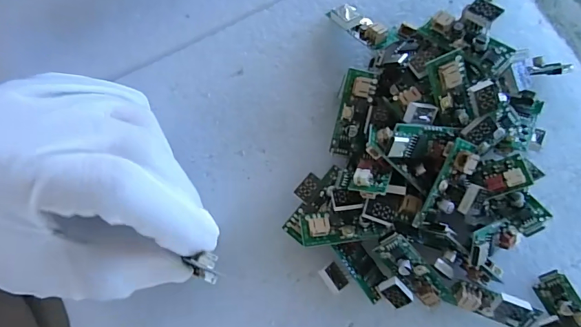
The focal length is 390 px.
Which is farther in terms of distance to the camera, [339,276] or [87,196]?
[339,276]

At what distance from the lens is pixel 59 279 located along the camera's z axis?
6.05 inches

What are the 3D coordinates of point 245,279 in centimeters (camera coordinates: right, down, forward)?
(-2.0, 5.3, 17.8)

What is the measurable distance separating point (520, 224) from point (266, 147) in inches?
4.51

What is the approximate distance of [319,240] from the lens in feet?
0.536

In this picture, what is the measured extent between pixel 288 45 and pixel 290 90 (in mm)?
25

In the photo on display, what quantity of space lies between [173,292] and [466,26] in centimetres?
17.2

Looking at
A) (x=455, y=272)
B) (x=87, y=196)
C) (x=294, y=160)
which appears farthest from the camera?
(x=294, y=160)

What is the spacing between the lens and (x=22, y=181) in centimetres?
12.7

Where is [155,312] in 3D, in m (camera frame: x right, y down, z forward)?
(-0.061, 0.067, 0.178)

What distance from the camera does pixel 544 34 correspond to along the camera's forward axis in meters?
0.202

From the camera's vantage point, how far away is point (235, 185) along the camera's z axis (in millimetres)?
187

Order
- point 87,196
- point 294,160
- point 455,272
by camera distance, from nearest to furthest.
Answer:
1. point 87,196
2. point 455,272
3. point 294,160

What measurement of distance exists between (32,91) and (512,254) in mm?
212

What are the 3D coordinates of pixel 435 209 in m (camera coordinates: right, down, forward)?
(0.059, 0.019, 0.160)

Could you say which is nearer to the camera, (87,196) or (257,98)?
(87,196)

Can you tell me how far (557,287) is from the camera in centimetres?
17.1

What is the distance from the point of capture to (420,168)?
161mm

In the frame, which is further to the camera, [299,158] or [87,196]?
[299,158]

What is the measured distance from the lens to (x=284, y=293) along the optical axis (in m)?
0.177

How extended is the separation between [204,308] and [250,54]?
0.124 m

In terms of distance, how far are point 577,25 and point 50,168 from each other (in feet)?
0.936

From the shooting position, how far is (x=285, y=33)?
0.203 meters
